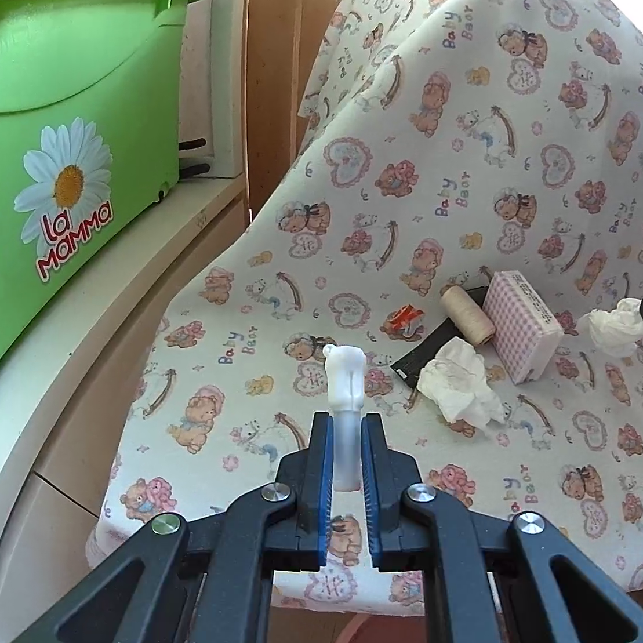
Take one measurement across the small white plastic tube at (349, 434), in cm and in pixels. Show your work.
Real size ≈ 5.8 cm
Edge pixels: (343, 345), (354, 490)
Size in pixels = √((354 - 343)² + (490 - 345)²) = 145 px
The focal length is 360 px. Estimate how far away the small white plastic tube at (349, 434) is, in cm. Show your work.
Distance = focal length × real size / size in pixels = 360 × 5.8 / 145 = 14.4 cm
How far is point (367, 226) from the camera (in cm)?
26.2
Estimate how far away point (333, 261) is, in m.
0.28
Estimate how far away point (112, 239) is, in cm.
30.0
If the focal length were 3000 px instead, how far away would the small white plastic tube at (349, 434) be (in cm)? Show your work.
Distance = focal length × real size / size in pixels = 3000 × 5.8 / 145 = 120.0 cm
